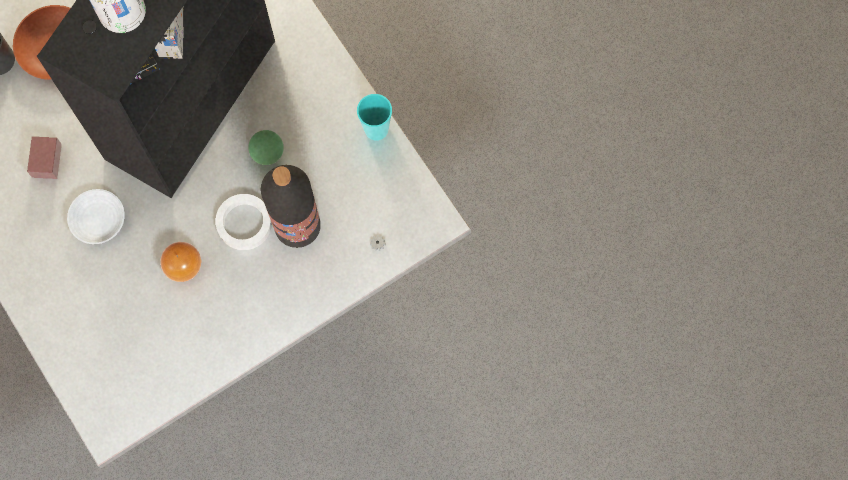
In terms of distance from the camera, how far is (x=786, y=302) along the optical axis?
3.52 m

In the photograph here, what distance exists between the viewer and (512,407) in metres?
3.47

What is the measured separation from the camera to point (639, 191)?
3.60 meters

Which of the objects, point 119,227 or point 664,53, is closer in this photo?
point 119,227

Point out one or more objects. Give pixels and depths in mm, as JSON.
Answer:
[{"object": "cup", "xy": [375, 115], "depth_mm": 2972}]

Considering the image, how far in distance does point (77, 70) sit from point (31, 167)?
0.52 metres

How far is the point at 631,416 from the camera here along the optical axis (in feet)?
11.35

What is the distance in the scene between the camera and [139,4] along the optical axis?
2437 millimetres

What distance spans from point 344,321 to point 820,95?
1.24 meters

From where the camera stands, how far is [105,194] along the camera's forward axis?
2936 mm

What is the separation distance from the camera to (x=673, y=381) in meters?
3.48

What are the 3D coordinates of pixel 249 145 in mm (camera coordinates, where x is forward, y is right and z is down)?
(2926, -329, -178)

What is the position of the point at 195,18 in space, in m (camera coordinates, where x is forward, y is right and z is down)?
(2.670, -0.393, -0.381)

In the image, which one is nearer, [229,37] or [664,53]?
[229,37]

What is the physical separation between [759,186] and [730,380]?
0.46 metres

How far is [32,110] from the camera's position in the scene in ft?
9.84

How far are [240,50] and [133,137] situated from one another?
1.516 ft

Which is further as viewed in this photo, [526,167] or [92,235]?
[526,167]
